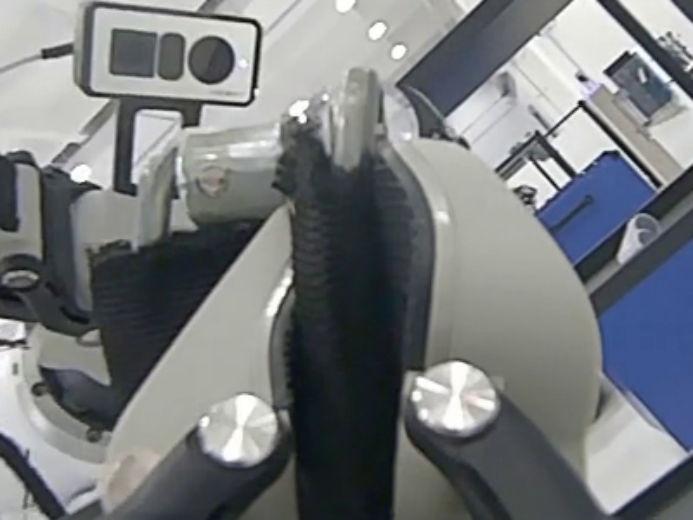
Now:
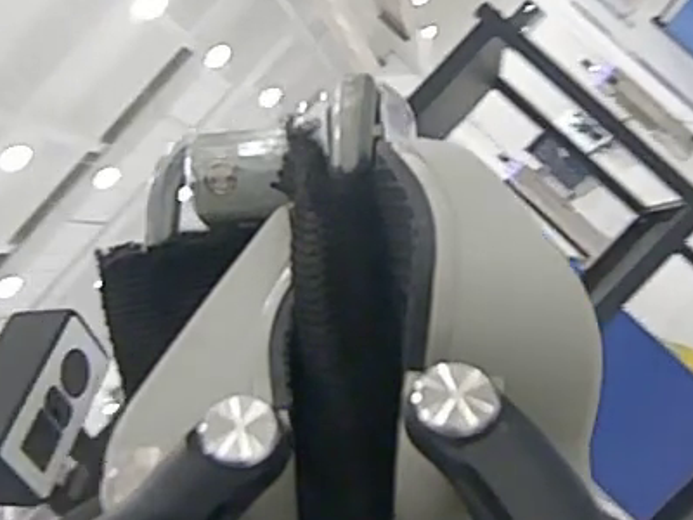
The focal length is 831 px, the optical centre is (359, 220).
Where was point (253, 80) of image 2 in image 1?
out of view
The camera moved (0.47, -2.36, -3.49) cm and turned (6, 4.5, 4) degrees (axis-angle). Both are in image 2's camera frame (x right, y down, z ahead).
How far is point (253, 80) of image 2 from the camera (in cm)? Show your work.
In image 1: out of view, so can't triangulate
Estimated depth ≈ 728.9 cm
